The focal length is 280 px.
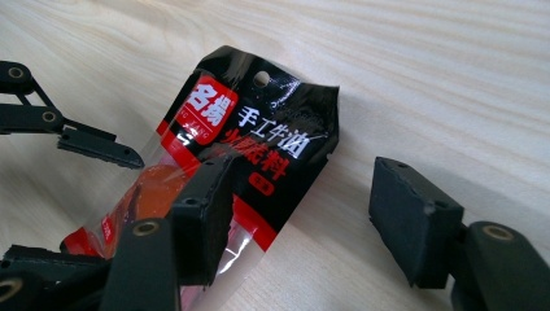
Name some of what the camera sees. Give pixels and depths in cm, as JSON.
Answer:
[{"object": "packet", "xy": [260, 141], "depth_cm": 11.4}]

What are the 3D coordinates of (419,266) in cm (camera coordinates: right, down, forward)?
(3.8, 2.9, 7.2)

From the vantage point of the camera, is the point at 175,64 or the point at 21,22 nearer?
the point at 175,64

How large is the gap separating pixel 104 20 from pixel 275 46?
6.45 inches

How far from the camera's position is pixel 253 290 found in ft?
0.42

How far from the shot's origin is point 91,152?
13.8cm

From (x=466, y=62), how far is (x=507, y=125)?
31 mm

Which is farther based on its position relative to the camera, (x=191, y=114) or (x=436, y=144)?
(x=191, y=114)

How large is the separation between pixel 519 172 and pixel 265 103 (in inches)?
4.00

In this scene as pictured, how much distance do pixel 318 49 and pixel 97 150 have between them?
0.403 ft

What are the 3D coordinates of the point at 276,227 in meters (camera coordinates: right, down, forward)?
(0.001, 0.030, 0.119)

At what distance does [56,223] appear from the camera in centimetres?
18.8

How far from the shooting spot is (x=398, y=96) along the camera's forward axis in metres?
0.13

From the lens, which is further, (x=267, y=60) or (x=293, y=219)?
(x=267, y=60)

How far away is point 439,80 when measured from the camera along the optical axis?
121 mm

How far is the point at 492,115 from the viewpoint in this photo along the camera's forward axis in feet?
0.36

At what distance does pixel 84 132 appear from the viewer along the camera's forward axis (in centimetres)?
14.1

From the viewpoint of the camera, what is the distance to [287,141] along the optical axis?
0.11m
